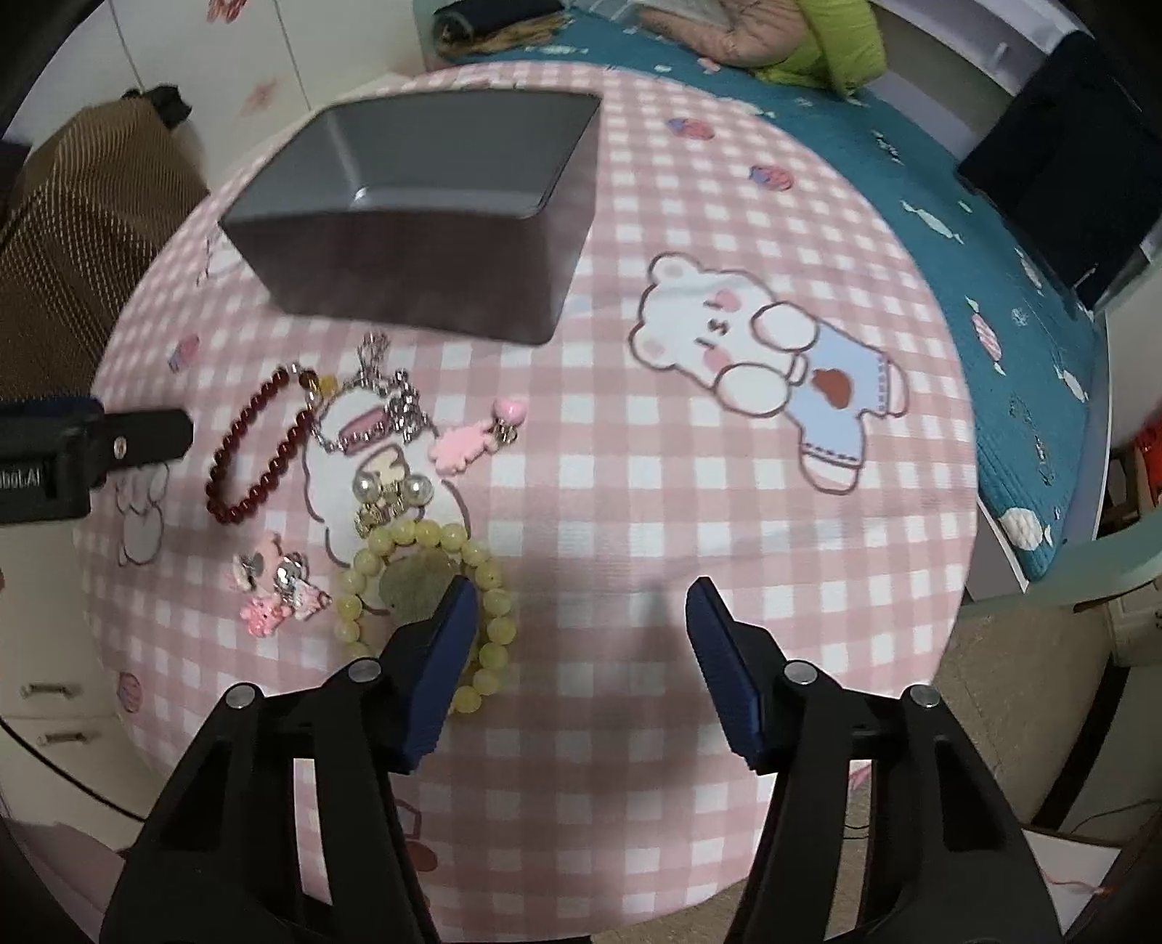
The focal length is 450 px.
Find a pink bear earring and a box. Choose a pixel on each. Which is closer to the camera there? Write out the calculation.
Pink bear earring: pixel (457, 447), depth ≈ 15.6 cm
Box: pixel (445, 211), depth ≈ 11.0 cm
Depths: 11.0 < 15.6
Closer: box
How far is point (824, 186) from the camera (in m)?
0.217
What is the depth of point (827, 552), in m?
0.151
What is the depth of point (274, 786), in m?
0.049
